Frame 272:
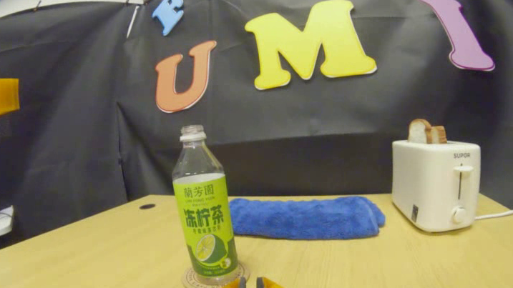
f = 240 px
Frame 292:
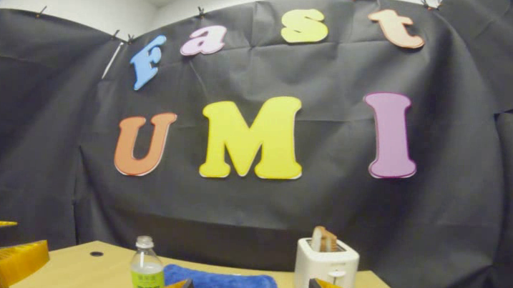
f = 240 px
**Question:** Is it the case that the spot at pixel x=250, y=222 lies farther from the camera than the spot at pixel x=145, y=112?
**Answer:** No.

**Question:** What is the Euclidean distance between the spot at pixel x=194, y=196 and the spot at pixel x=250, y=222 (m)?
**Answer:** 0.209 meters.

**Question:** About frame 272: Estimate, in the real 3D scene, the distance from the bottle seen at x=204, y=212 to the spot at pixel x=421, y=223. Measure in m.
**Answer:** 0.337 meters.

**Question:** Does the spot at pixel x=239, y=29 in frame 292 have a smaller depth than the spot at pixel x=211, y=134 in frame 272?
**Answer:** No.

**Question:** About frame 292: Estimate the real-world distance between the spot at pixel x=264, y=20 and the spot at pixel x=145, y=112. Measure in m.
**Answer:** 0.704 meters.

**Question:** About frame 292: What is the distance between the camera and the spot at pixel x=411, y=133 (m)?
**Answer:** 0.569 meters.

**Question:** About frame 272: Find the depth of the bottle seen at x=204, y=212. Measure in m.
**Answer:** 0.227 meters.

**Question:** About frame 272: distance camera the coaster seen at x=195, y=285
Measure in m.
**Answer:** 0.221 meters.

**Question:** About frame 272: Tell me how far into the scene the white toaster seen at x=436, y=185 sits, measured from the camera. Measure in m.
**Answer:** 0.264 meters.

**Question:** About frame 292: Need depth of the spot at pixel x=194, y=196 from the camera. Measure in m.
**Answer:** 0.717 meters.

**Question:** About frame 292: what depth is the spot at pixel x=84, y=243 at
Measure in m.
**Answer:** 0.746 meters.

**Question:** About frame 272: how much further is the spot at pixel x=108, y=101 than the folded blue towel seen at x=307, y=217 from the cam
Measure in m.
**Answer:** 0.454 meters.

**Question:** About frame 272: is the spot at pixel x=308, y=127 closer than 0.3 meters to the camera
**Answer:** No.

